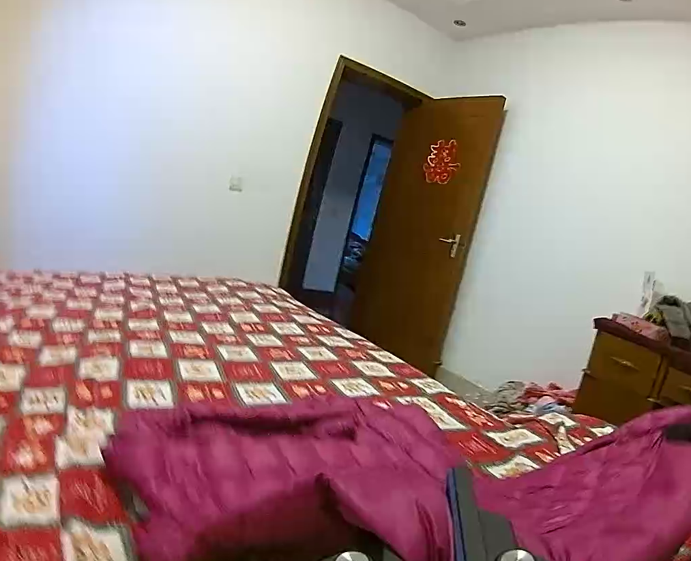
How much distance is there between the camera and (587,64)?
1.976 meters

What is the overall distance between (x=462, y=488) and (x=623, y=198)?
2166 mm

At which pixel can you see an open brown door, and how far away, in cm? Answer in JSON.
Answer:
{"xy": [431, 228], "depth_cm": 275.6}

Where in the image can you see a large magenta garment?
(260, 474)

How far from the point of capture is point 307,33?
2.514 metres

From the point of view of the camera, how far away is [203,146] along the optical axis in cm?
234.6

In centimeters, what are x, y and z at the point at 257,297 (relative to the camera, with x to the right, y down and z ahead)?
(-31.0, 5.1, 147.3)

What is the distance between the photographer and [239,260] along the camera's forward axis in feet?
8.680

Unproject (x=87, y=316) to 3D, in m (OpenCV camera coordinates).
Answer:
(-0.652, 0.050, 0.921)

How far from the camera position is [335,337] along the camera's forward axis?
3.851 feet

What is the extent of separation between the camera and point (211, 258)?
2.530m

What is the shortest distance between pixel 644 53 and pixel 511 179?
115.4 centimetres

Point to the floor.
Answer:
(461, 384)

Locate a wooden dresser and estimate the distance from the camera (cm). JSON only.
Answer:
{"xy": [663, 371], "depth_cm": 109.9}

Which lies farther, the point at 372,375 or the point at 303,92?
the point at 303,92

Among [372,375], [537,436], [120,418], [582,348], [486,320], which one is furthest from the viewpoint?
[486,320]

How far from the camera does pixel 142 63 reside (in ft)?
6.502

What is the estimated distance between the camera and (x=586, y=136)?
6.422ft

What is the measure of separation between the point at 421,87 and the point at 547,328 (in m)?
2.187

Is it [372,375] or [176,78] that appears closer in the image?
[372,375]

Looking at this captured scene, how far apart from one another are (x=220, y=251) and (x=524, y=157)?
189.5 cm
